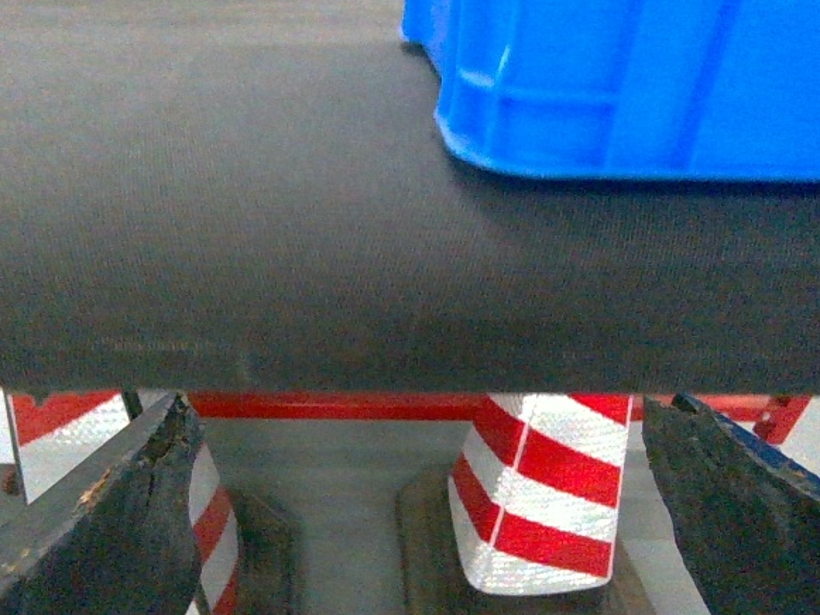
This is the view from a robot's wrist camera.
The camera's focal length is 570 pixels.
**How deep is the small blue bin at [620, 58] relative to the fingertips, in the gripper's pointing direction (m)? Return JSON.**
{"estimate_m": 0.103}

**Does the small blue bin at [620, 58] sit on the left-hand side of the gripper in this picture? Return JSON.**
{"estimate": false}

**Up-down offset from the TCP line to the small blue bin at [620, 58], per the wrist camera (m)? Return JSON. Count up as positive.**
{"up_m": 0.044}

